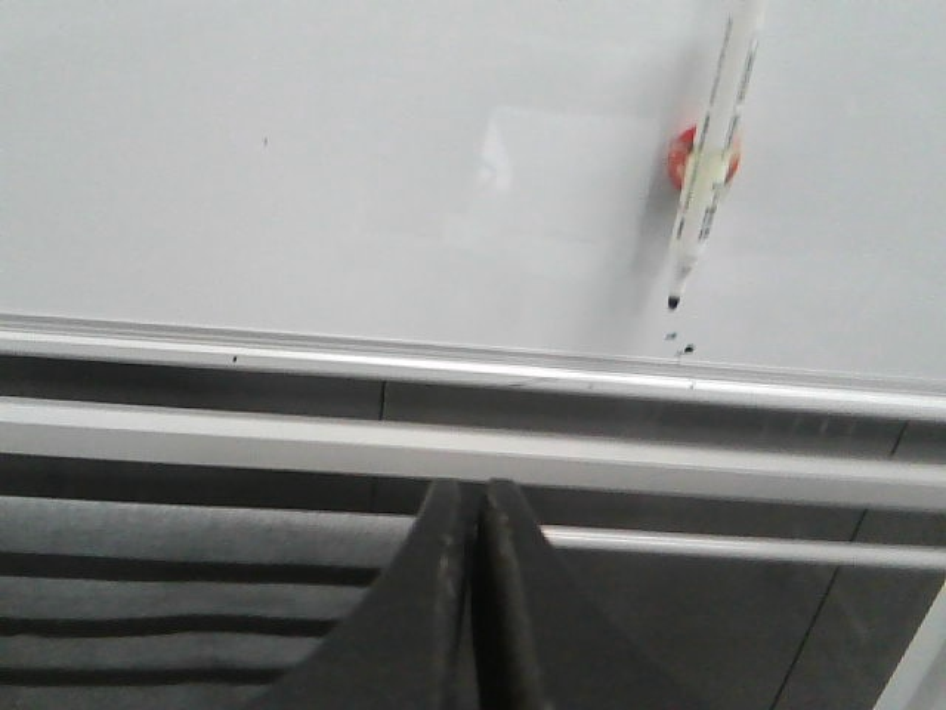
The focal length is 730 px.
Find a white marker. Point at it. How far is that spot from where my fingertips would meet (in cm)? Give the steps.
Where the fingertips would meet: pixel (471, 532), depth ≈ 11.6 cm
White marker: pixel (707, 166), depth ≈ 28.3 cm
Ahead = object depth - fingertip depth = 28.3 - 11.6 = 16.7 cm
Right of the fingertips ≈ 9.0 cm
Down from the fingertips ≈ -9.4 cm
Total distance = √(ahead² + right² + down²) = √(16.7² + 9.0² + (-9.4)²) = 21.2 cm
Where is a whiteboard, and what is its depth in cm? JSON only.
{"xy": [408, 170], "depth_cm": 29.9}
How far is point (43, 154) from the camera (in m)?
0.287
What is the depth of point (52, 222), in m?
0.299
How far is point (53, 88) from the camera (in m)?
0.276
